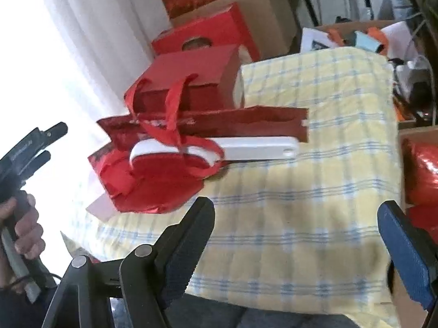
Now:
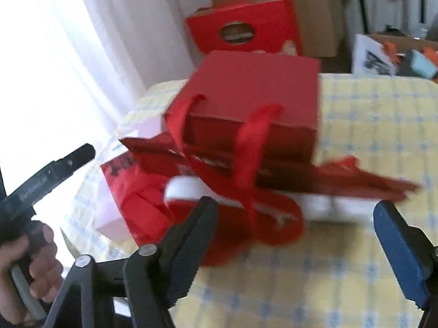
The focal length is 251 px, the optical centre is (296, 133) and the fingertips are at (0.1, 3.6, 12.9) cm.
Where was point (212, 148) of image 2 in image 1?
[155, 112]
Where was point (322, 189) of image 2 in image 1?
[236, 129]
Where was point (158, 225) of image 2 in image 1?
[128, 185]
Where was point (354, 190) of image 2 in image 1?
[257, 124]
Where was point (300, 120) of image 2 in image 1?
[208, 80]
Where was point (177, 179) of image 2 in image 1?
[138, 144]
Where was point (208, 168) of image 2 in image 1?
[154, 127]
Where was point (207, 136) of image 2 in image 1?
[151, 105]
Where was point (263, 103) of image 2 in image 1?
[185, 76]
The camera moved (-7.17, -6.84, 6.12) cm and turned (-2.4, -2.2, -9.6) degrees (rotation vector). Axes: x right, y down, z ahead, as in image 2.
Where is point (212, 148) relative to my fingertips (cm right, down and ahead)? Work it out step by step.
Match in image 1: (155, 112)
Lens distortion: too large to triangulate
Depth by eye ≈ 18.4 cm
Right of the camera ≈ -6.4 cm
Down from the camera ≈ 1.2 cm
Offset = (right, down, depth) − fingertips = (-6.4, 1.2, 18.4) − (0.1, 3.6, 12.9) = (-6.5, -2.4, 5.5) cm
Between the fingers? no
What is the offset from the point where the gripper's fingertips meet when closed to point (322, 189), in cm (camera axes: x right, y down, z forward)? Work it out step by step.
Match in image 1: (236, 129)
Lens distortion: small
With the camera's turn undone = (236, 129) rotated by (2.4, 2.2, 9.6) degrees = (248, 109)
Parallax in y = 109 − 189 = -80 px
Pixels from centre = 109 − 133 = -24 px
Depth = (focal length × move down − pixels from centre × move ahead) ÷ parallax = (251 × (-6.84) − (-24) × 6.12) ÷ (-80) = (-1716.84 − (-146.88)) ÷ (-80) = -1569.96 ÷ (-80) = 19.6 cm
Right of the camera = (x − centre x) × depth ÷ focal length = (322 − 296) × 19.6 ÷ 251 = 2.0 cm
Down from the camera = (y − centre y) × depth ÷ focal length = (189 − 133) × 19.6 ÷ 251 = 4.4 cm
Offset = (right, down, depth) − fingertips = (2.0, 4.4, 19.6) − (0.1, 3.6, 12.9) = (1.9, 0.8, 6.7) cm
Between the fingers? no
